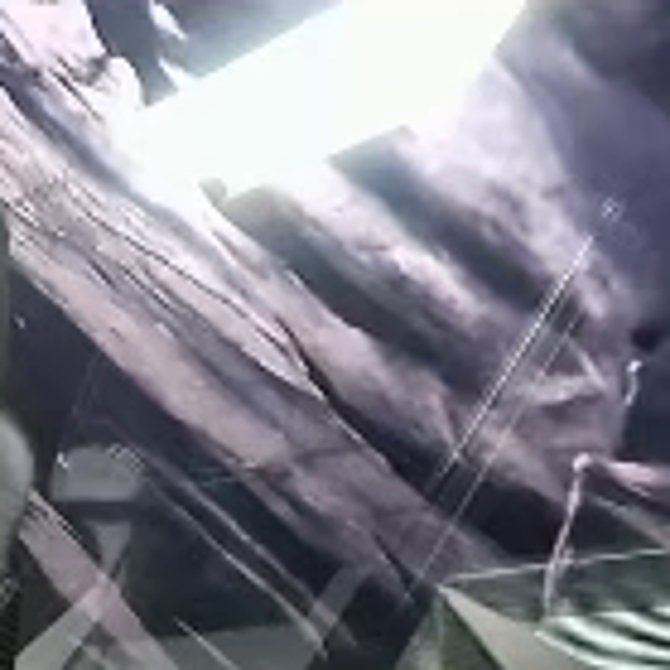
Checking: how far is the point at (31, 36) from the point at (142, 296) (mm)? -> ~57 millimetres.
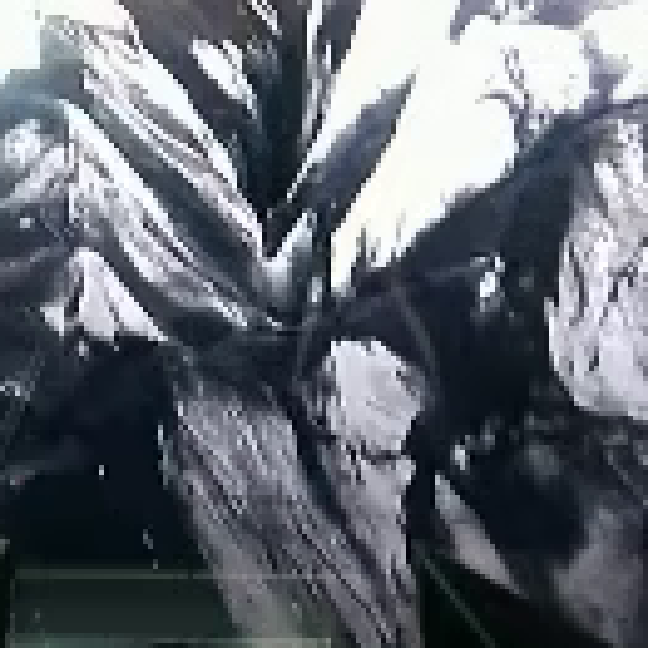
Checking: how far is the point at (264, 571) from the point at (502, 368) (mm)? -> ~91 millimetres.
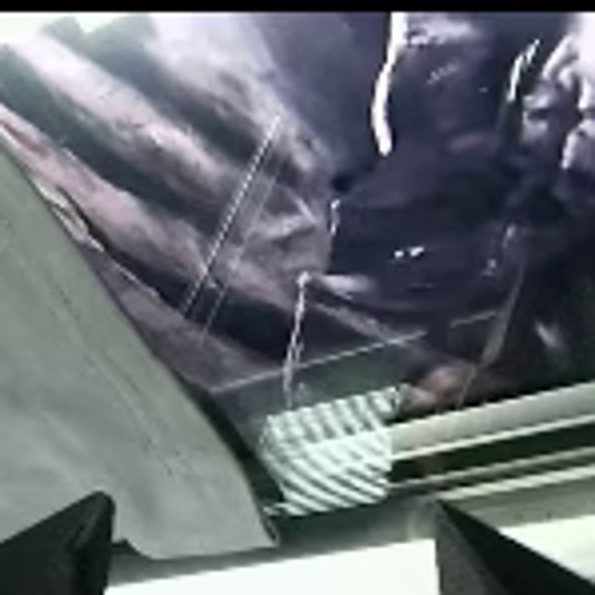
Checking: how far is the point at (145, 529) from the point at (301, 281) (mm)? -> ~129 millimetres.
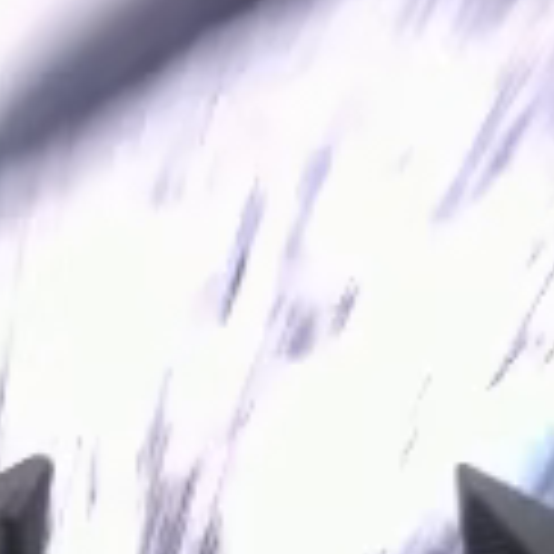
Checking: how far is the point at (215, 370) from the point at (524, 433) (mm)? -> ~174 millimetres.
